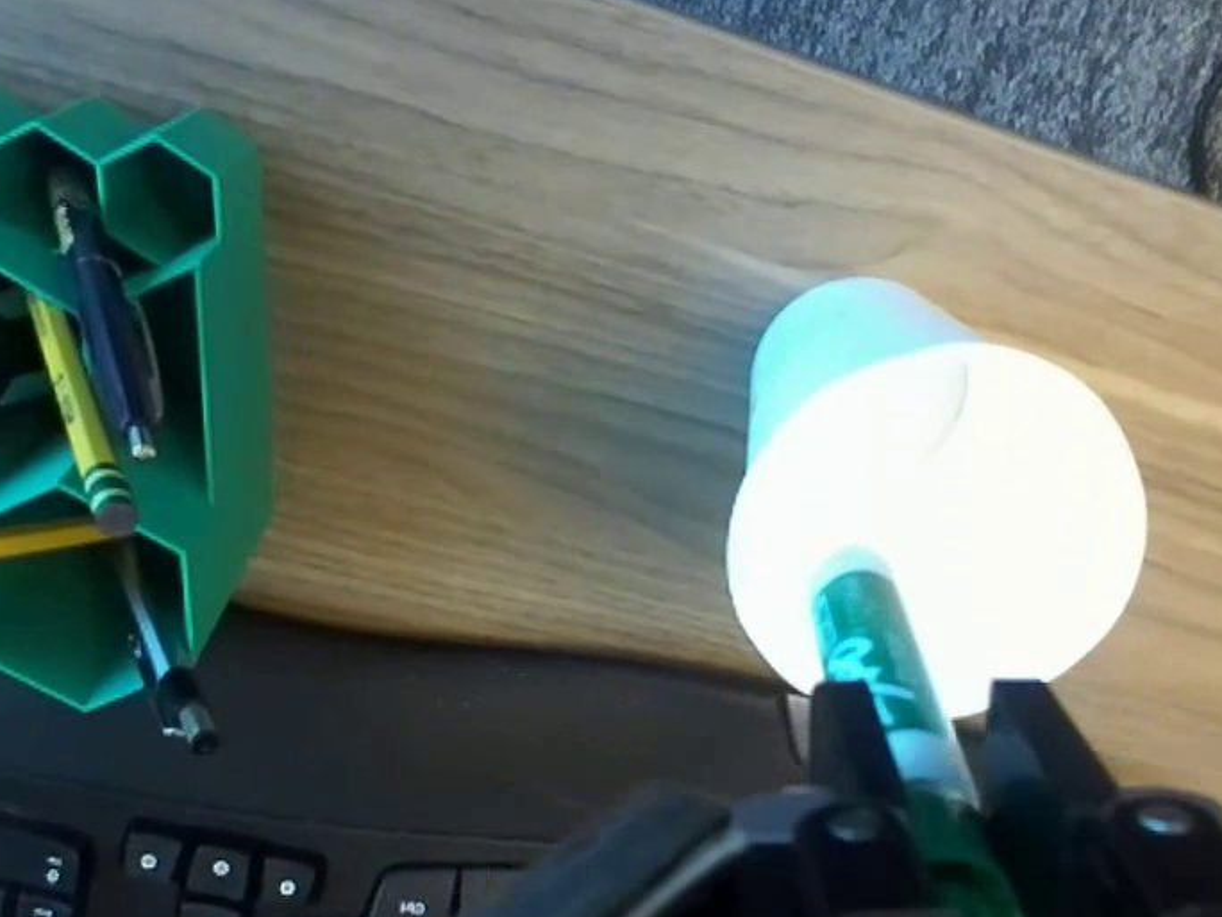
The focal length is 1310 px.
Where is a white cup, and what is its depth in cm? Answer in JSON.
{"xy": [940, 460], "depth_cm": 26.5}
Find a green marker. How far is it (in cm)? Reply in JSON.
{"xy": [878, 642], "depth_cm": 18.7}
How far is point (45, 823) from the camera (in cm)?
38.3
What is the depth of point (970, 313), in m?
0.361
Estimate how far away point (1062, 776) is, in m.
0.142
